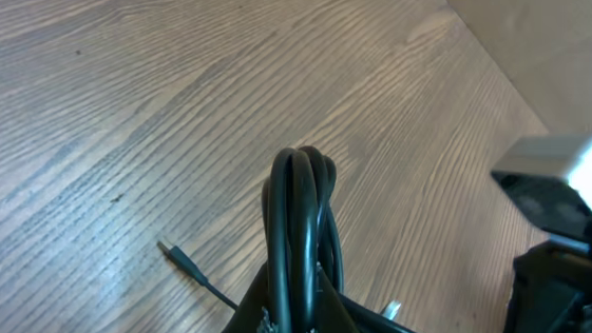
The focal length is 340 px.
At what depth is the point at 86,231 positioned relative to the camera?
0.25 meters

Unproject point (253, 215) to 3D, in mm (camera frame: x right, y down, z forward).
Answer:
(-40, 46, 324)

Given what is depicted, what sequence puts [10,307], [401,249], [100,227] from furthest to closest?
[401,249], [100,227], [10,307]

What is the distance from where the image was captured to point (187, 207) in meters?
0.29

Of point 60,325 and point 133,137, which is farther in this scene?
point 133,137

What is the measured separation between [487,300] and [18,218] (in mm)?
516

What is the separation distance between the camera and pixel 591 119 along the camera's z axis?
71.4 cm

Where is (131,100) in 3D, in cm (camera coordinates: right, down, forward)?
(-14.5, -5.8, 30.2)

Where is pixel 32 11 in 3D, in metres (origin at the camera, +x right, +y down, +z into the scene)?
(-0.221, -0.130, 0.284)

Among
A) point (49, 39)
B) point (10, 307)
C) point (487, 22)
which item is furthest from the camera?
point (487, 22)

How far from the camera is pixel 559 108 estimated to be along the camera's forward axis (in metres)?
0.73

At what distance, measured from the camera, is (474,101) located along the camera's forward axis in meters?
0.64

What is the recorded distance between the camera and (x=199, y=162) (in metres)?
0.32

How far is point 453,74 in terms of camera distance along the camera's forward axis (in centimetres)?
63.0

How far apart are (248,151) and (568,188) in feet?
0.88

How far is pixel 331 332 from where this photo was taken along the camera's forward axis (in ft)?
0.20

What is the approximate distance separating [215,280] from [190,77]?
0.642 feet

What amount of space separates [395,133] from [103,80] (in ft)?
1.17

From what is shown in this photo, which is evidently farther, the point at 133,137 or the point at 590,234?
the point at 133,137

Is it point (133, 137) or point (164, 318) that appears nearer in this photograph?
point (164, 318)

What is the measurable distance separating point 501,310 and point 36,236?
533 mm

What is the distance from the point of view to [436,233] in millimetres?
448

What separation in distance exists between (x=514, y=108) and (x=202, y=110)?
26.83 inches
